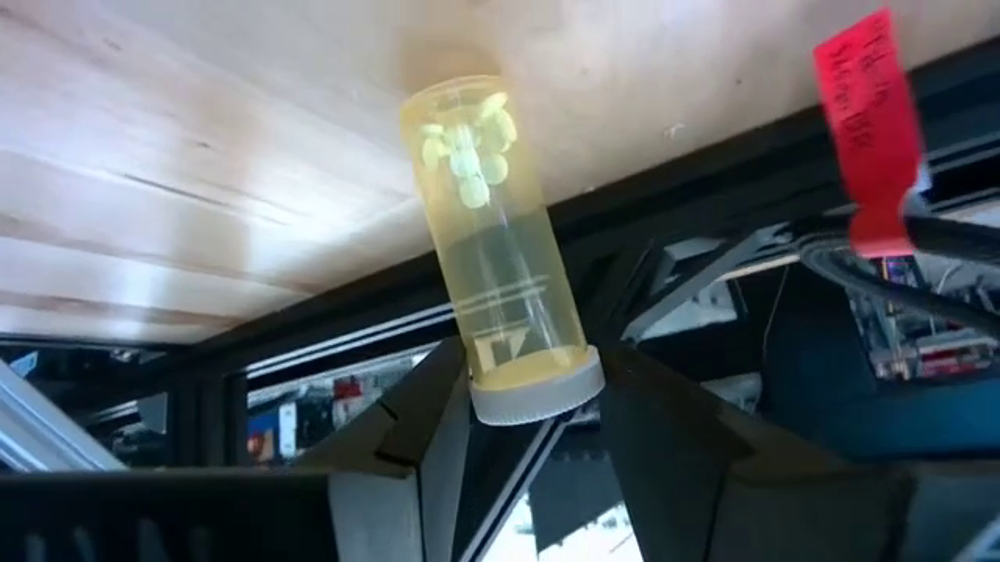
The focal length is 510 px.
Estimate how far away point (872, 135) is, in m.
0.099
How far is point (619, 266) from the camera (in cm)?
15.1
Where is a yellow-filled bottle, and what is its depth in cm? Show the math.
Pixel: (536, 373)
Endpoints: (437, 84), (547, 416)
Size in pixels = sqrt((547 - 437)**2 + (416 - 84)**2) = 350 px
Physical size ~ 6.8 cm
Depth = focal length * physical size / size in pixels = 510 * 6.8 / 350 = 9.9 cm
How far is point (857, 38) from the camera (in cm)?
9.8
